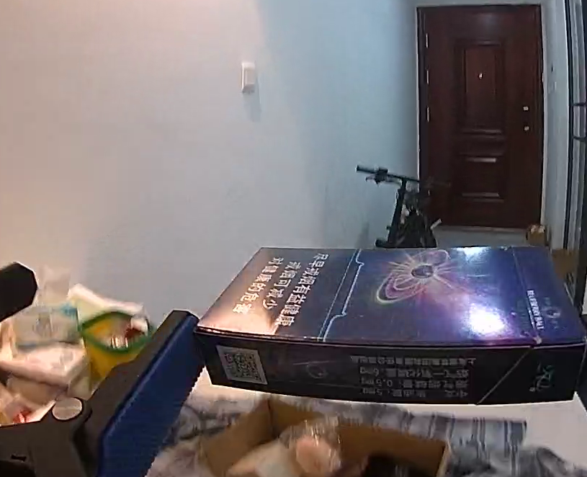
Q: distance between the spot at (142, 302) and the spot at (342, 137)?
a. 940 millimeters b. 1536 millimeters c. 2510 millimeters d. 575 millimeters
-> b
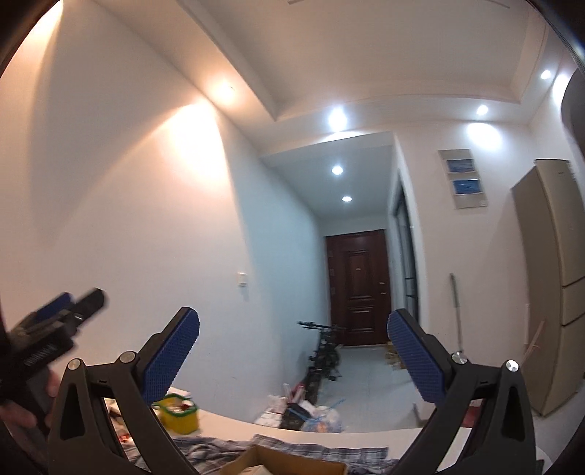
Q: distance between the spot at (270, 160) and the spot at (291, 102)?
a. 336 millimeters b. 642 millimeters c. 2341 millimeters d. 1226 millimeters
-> b
